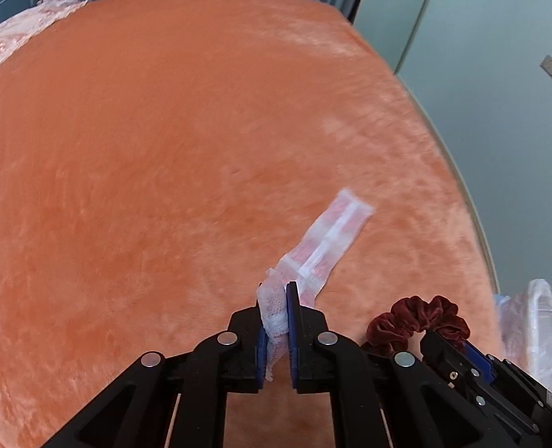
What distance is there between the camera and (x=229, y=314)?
17.5cm

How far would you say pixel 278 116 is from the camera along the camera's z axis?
0.29m

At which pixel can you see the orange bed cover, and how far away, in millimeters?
(135, 164), 221 millimeters

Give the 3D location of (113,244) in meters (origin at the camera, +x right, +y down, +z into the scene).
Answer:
(-0.138, 0.017, 0.179)

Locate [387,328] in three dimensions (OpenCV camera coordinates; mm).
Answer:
(74, 70, 145)

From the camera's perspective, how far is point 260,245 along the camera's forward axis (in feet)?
0.68

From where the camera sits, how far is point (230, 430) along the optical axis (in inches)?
5.16

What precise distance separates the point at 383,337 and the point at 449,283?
0.15m

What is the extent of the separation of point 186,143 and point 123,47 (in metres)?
0.38

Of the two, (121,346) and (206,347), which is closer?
(206,347)

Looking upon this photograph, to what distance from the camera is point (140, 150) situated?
0.758 feet

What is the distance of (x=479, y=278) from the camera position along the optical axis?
240 mm

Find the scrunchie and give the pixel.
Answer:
[419, 319]

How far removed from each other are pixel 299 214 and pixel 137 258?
148 millimetres

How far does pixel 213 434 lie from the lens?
42 mm

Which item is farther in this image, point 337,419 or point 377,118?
point 377,118

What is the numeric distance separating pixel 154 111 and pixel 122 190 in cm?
12.3

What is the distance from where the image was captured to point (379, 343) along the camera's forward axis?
0.471 feet

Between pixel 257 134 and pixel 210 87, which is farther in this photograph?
pixel 210 87
